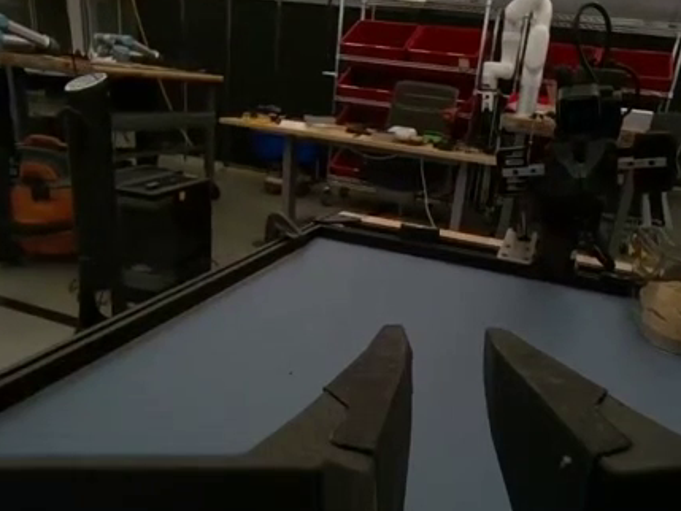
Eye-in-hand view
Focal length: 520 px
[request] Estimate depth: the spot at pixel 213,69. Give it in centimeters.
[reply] Around 449.1cm.
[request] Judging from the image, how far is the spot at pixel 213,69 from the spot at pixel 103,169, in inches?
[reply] Around 112.2in.
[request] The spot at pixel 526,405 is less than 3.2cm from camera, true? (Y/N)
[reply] N.
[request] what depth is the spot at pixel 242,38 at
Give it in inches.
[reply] Around 172.5in.
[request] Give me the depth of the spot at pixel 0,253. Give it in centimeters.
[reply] Around 279.2cm.
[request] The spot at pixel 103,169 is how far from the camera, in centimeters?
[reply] Around 194.2cm.
